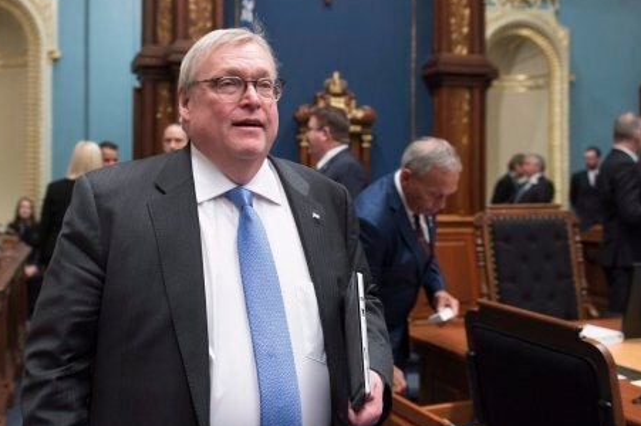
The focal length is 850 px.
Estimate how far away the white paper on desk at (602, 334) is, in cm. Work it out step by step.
Edge pixels: (581, 330), (622, 340)
Actual size ≈ 15.3 cm
Size in the image = √((622 − 581)² + (340 − 330)²) = 42 px
Distance from the camera = focal length × actual size ÷ size in the image = 850 × 15.3 ÷ 42 = 309.6 cm
